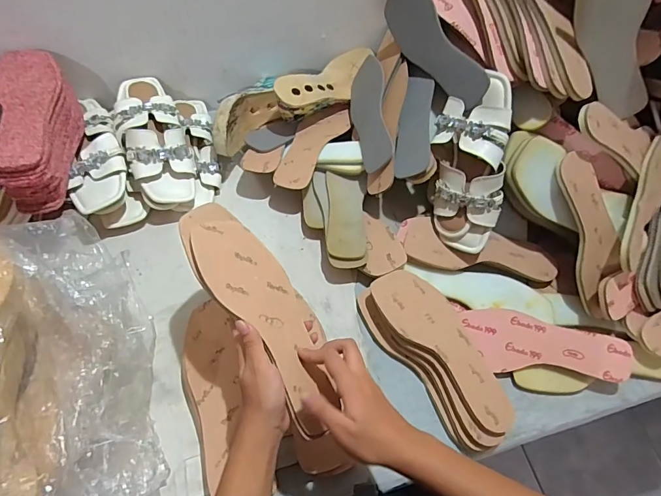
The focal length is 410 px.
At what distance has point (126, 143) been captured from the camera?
63.4 centimetres

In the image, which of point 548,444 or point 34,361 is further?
point 548,444

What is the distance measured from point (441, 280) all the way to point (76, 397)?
1.574ft

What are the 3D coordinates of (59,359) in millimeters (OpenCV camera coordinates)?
(-283, 117, 429)

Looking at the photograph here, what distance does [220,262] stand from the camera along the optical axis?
42.8 cm

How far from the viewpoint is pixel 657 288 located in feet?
1.857

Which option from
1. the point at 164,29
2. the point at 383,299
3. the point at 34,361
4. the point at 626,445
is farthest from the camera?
the point at 626,445

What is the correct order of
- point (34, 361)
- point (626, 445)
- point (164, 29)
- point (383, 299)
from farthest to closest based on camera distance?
1. point (626, 445)
2. point (164, 29)
3. point (383, 299)
4. point (34, 361)

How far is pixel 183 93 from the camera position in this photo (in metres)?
0.745

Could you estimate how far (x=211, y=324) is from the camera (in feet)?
1.778

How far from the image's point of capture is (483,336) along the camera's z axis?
574 millimetres

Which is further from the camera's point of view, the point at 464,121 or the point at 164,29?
the point at 164,29

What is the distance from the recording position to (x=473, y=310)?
59.2cm

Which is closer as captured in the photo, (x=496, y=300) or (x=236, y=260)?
(x=236, y=260)

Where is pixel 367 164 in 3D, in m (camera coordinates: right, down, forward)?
(0.057, -0.129, 0.637)

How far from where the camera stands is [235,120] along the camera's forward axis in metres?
0.681

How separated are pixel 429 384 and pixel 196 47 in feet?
2.191

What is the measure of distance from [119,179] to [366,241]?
0.380 m

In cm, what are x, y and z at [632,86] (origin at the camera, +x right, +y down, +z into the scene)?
(42.0, -22.5, 57.2)

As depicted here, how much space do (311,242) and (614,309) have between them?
43.4 cm

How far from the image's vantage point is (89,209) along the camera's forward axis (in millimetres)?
589

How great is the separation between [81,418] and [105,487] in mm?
68

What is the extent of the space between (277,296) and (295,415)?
4.80 inches
